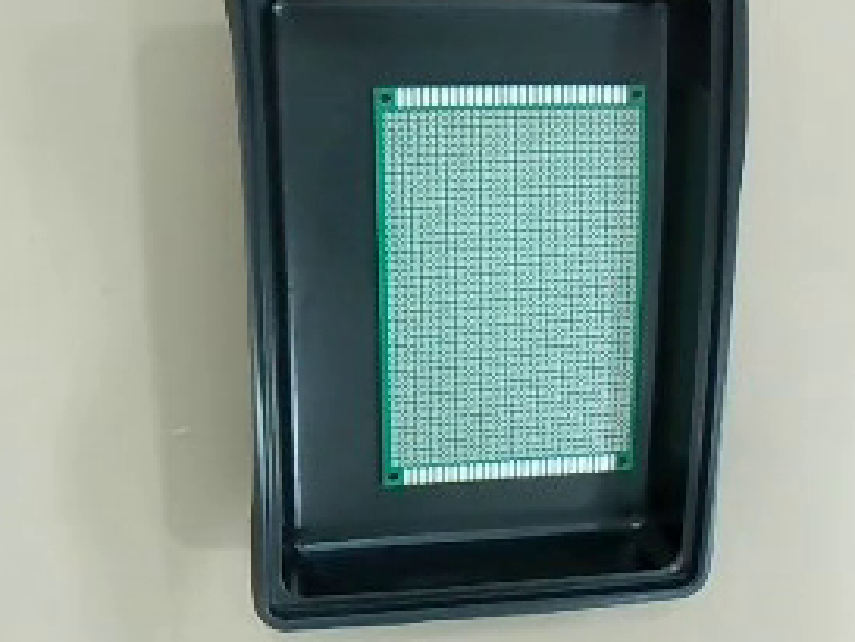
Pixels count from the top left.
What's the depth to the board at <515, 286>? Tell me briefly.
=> Measured from the camera, the board at <515, 286> is 32.5 cm away.
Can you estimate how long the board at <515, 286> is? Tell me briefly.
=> The estimate for the length of the board at <515, 286> is 11.9 cm.
